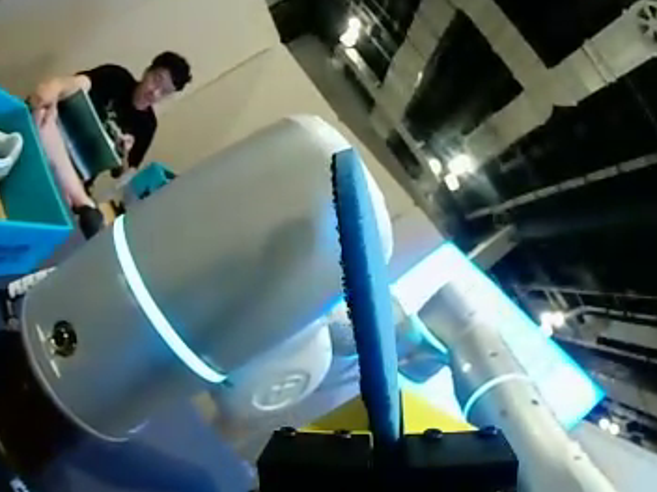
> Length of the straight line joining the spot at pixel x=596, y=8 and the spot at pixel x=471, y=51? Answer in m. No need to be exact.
1.97 m
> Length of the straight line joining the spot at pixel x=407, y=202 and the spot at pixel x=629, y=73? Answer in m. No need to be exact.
2.98 m
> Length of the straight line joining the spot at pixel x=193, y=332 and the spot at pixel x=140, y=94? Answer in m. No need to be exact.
1.77 m
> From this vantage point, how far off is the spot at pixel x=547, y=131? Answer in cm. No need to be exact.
425 cm
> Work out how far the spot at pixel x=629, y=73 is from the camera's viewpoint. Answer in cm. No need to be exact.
283 cm
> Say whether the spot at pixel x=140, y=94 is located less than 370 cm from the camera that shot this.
Yes
